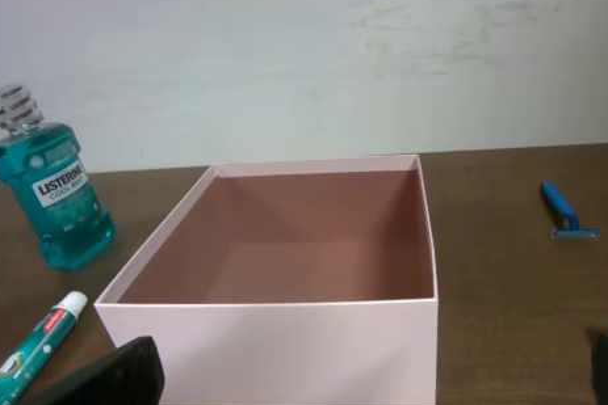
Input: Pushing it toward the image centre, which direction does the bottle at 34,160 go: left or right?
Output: right
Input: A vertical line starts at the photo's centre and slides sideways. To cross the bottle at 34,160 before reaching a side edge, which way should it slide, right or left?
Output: left
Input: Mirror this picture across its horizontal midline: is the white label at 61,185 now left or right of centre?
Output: left
